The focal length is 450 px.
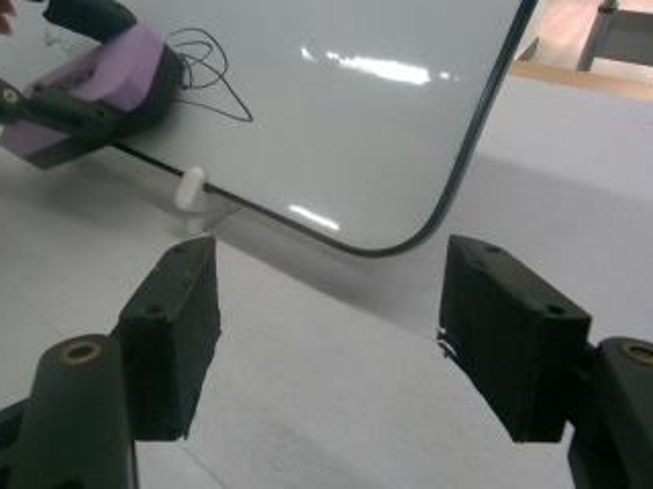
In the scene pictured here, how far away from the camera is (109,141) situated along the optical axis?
21.7cm

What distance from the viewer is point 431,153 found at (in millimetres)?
176

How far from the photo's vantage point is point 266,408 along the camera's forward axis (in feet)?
0.53

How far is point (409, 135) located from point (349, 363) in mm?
94

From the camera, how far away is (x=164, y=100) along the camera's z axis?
213mm

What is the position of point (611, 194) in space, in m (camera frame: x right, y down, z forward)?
(0.163, -0.029, 0.267)

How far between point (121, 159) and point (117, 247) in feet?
0.31

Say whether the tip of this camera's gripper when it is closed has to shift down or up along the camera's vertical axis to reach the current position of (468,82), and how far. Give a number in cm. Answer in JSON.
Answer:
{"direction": "up", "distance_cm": 6.7}

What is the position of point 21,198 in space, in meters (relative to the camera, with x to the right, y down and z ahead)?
(-0.189, -0.028, 0.259)

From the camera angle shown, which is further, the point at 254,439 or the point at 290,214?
the point at 290,214

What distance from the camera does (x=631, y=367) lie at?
6.6 centimetres

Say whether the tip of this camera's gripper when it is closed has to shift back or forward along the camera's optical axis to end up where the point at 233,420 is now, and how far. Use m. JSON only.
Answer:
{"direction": "forward", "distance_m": 0.045}

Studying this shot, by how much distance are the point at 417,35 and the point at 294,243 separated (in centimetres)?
11.1

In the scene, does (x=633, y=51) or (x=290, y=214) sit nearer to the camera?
(x=290, y=214)

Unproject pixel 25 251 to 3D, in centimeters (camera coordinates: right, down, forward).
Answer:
(-16.0, 0.4, 22.3)

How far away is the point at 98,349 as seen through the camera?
65 millimetres

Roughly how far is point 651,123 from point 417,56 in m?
0.24

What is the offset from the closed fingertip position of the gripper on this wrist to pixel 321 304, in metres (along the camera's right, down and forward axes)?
(-0.002, 0.021, 0.087)

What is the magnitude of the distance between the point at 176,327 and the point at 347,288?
0.14 meters

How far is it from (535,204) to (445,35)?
12.4cm

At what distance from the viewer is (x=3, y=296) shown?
20.0 cm

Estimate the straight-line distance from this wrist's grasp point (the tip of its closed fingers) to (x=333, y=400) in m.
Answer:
0.07

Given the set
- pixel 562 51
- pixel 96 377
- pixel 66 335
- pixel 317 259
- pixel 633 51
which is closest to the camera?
pixel 96 377

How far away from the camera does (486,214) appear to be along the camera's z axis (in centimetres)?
25.1

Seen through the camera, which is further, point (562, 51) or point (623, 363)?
point (562, 51)

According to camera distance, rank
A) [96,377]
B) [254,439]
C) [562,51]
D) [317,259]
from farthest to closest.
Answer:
[562,51] → [317,259] → [254,439] → [96,377]

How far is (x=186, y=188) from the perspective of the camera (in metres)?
0.22
